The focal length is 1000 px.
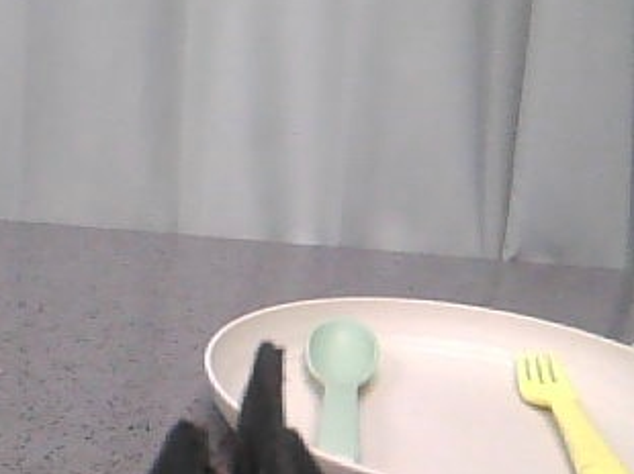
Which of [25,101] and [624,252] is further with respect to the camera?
[624,252]

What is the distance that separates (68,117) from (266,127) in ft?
0.491

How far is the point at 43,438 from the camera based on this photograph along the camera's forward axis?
0.400 m

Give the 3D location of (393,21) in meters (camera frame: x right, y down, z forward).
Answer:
(0.056, -0.159, 0.753)

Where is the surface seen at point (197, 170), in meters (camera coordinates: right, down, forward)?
(-0.092, -0.051, 0.767)

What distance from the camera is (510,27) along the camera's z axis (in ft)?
2.512

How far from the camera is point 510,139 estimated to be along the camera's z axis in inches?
30.93

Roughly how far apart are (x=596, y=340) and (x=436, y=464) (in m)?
0.139

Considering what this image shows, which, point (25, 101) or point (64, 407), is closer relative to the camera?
point (64, 407)

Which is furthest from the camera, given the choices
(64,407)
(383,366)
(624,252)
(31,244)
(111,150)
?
(624,252)

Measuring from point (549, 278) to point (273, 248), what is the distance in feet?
0.675

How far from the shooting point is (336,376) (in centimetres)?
46.1

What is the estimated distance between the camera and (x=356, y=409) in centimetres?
43.4

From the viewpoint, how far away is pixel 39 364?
477mm

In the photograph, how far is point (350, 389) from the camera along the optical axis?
450 mm

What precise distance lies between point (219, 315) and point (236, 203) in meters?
0.205

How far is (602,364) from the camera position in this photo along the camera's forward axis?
0.497 metres

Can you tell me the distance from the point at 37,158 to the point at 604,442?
0.489 m

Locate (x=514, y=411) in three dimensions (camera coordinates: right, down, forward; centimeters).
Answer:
(9.1, 8.1, 47.0)

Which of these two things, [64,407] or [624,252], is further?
[624,252]

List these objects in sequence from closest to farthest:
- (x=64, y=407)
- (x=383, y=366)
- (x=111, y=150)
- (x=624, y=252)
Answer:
(x=64, y=407)
(x=383, y=366)
(x=111, y=150)
(x=624, y=252)

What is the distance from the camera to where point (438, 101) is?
2.529 feet

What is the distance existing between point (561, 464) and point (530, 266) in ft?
1.257
